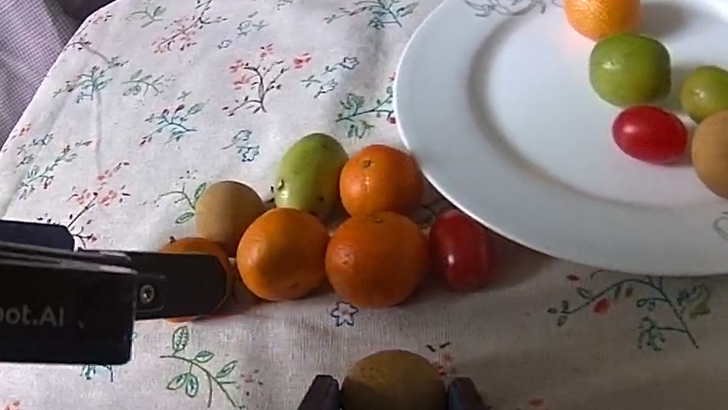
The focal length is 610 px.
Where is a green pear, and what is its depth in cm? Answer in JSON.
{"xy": [310, 173], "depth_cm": 21.4}
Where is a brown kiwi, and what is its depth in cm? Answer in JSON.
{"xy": [393, 409], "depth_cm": 13.4}
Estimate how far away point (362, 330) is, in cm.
19.2
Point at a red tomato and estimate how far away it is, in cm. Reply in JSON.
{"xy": [459, 249], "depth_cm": 18.3}
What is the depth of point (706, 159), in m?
0.173
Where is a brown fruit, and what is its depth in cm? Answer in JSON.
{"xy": [727, 153], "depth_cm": 16.8}
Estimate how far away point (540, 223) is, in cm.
18.3
